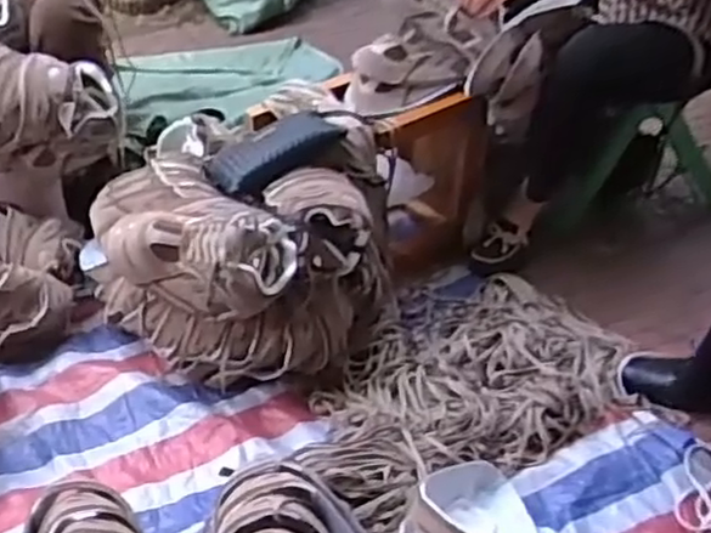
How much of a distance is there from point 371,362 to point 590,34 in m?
0.646

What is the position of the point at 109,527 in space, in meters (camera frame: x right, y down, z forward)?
(-0.321, 0.342, 0.981)

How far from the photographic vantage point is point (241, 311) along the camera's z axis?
1263mm

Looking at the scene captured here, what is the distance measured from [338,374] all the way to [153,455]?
0.368m

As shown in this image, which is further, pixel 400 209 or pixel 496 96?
pixel 400 209

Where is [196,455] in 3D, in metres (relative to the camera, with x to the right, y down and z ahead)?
(-0.263, 0.313, 1.281)

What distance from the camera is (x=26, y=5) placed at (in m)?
1.682

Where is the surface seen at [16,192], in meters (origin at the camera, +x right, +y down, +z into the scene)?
(-0.712, -0.159, 1.640)

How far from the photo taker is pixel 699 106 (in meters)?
2.358

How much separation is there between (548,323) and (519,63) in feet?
1.507

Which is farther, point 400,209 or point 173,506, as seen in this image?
point 400,209

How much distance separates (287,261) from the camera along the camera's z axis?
4.225 feet

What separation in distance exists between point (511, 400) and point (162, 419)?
57.9 cm

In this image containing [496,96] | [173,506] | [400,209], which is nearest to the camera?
[173,506]

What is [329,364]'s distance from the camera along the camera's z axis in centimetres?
146.9

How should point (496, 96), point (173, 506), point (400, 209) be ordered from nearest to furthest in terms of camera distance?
1. point (173, 506)
2. point (496, 96)
3. point (400, 209)

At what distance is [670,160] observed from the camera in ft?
6.130

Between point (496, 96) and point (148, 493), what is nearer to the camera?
point (148, 493)

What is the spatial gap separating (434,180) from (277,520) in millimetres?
978

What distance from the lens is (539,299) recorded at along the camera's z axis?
1.678 m

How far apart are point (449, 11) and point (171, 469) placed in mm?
958

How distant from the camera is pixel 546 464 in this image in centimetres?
134.0

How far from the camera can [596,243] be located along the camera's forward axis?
1.883m
